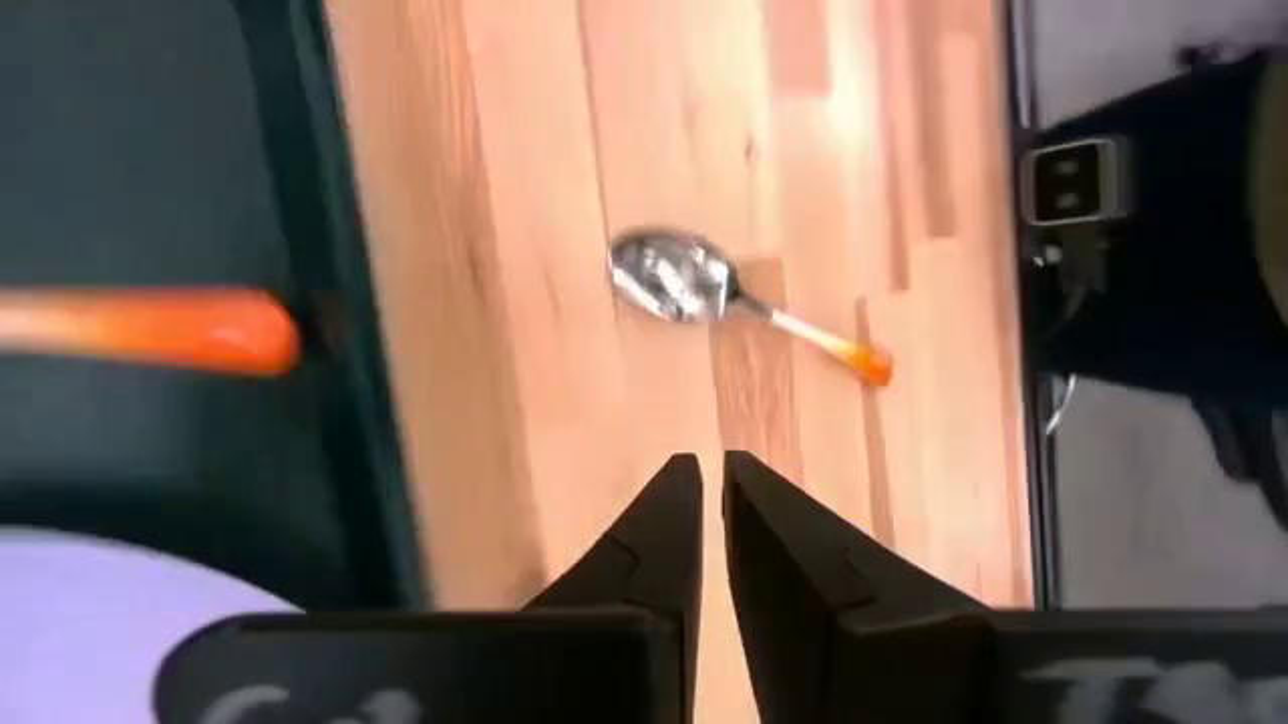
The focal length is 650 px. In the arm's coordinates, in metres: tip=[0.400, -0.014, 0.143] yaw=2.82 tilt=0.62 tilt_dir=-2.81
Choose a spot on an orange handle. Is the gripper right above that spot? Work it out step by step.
Orange handle: pixel (216, 330)
Spot straight below the gripper: (479, 425)
Gap right in the image ≈ -0.082 m
Gap up in the image ≈ 0.033 m
Image right, in the arm's axes = (cos(yaw), sin(yaw)) = (cos(2.82), sin(2.82)) = (-0.949, 0.316)
Image up, in the arm's axes = (-sin(yaw), cos(yaw)) = (-0.316, -0.949)
Move = gap right * image right + gap up * image up = -0.082 * (-0.949, 0.316) + 0.033 * (-0.316, -0.949) = (0.067, -0.057) m
New position = tip + move = (0.400, -0.014) + (0.067, -0.057) = (0.467, -0.071) m
Length of the move = sqrt(0.067^2 + (-0.057)^2) = 0.088 m
Lined up (within 0.02 m)? 0.088 >= 0.02, so no
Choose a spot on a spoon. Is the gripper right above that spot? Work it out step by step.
Spoon: pixel (673, 270)
Spot straight below the gripper: (479, 425)
Gap right in the image ≈ 0.079 m
Gap up in the image ≈ 0.063 m
Image right, in the arm's axes = (cos(yaw), sin(yaw)) = (cos(2.82), sin(2.82)) = (-0.949, 0.316)
Image up, in the arm's axes = (-sin(yaw), cos(yaw)) = (-0.316, -0.949)
Move = gap right * image right + gap up * image up = 0.079 * (-0.949, 0.316) + 0.063 * (-0.316, -0.949) = (-0.095, -0.035) m
New position = tip + move = (0.400, -0.014) + (-0.095, -0.035) = (0.305, -0.049) m
Length of the move = sqrt((-0.095)^2 + (-0.035)^2) = 0.101 m
Lined up (within 0.02 m)? 0.101 >= 0.02, so no
